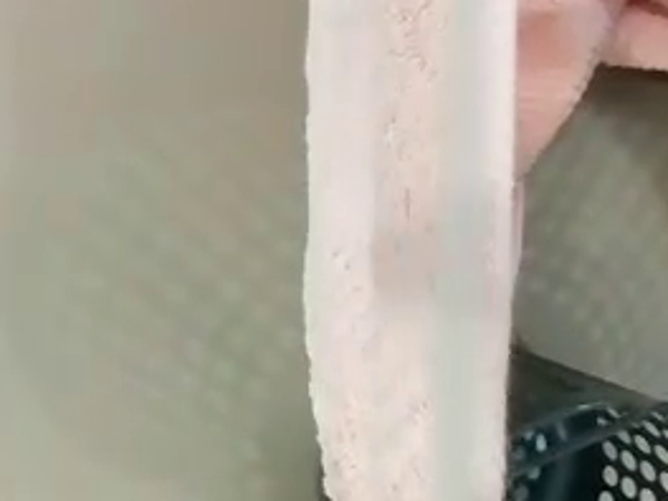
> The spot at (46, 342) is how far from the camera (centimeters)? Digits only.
54.6
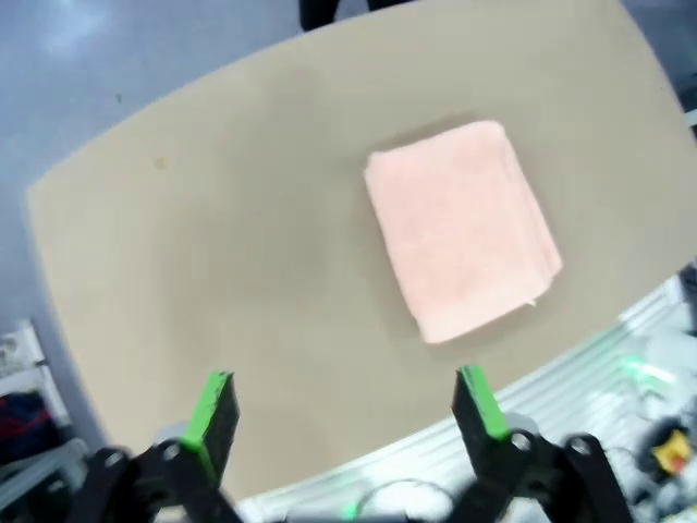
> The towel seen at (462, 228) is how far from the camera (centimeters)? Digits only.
46.7
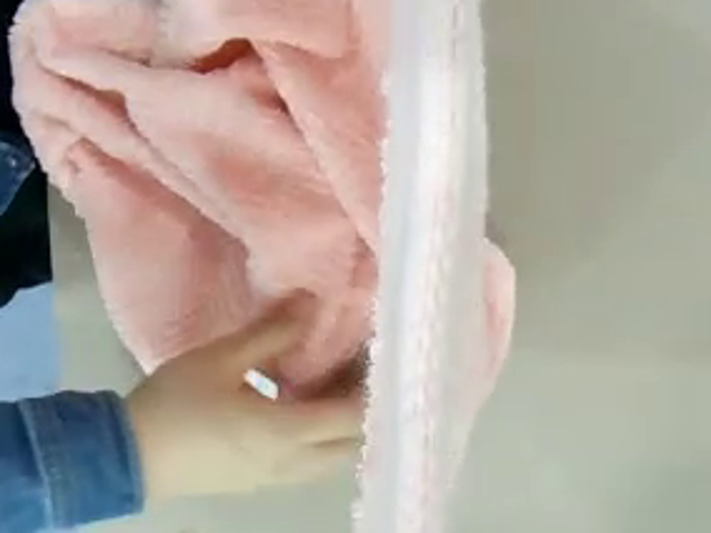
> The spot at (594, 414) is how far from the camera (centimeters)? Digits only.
52.8
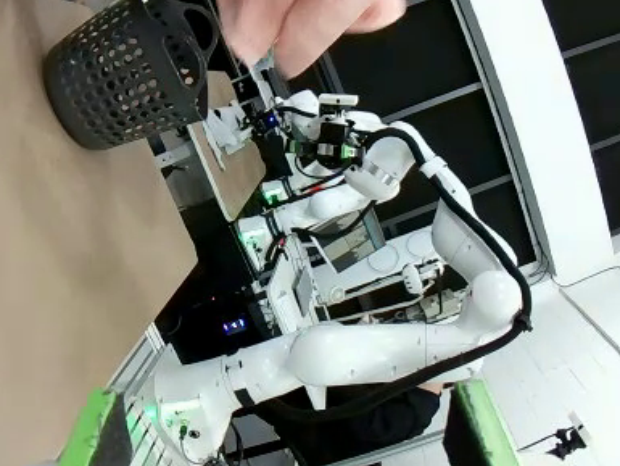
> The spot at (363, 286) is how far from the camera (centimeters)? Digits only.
316.0
